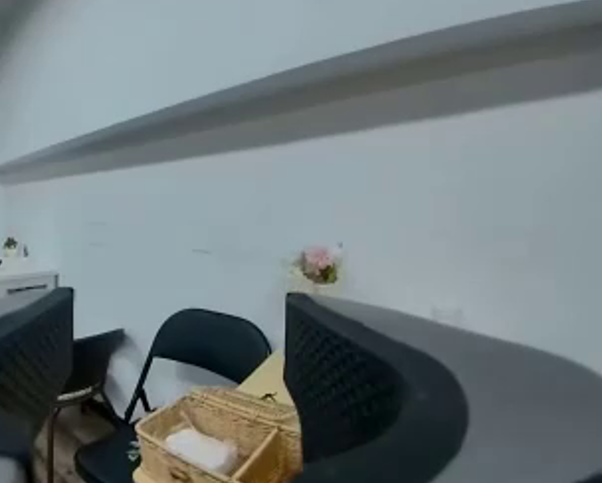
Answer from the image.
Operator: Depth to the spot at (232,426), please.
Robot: about 45.8 cm
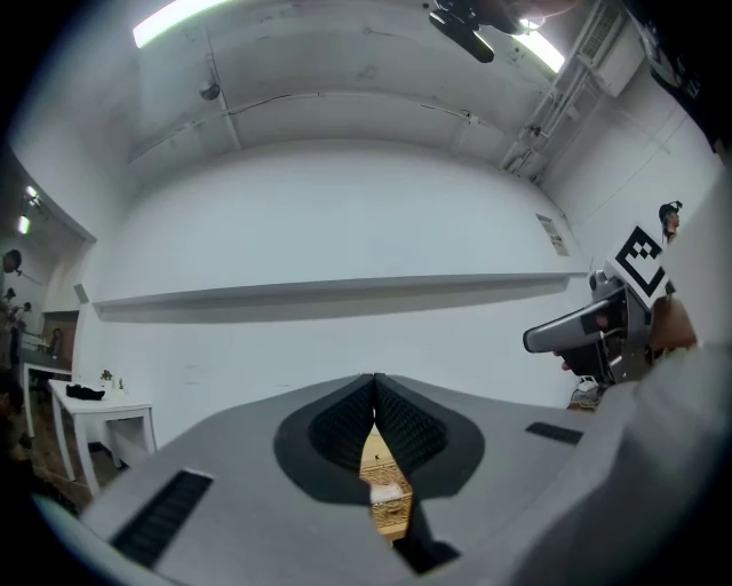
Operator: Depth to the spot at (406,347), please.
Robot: about 90.6 cm
